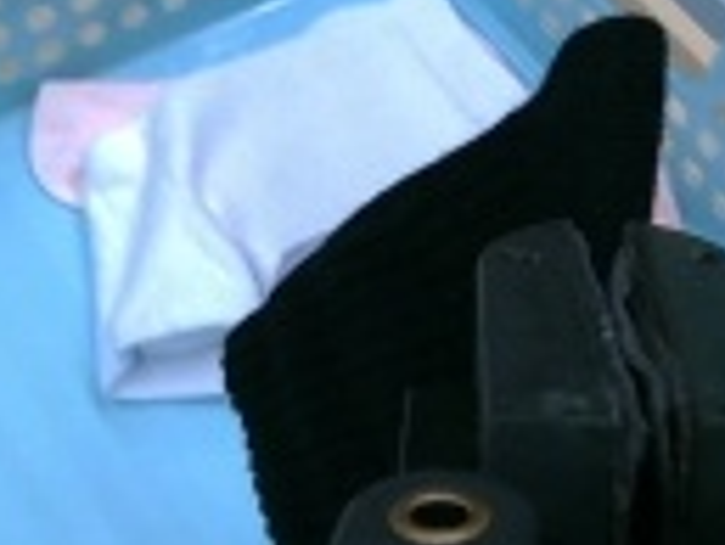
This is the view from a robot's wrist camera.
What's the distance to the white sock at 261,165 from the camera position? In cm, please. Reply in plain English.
I'd say 37.2cm.

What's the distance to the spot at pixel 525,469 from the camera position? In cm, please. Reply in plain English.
I'd say 7.8cm.

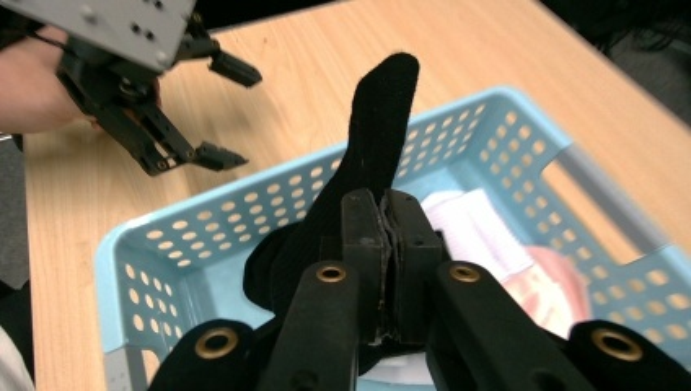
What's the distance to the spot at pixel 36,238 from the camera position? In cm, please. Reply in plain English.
I'd say 27.7cm.

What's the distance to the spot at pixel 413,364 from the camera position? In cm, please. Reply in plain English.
I'd say 22.7cm.

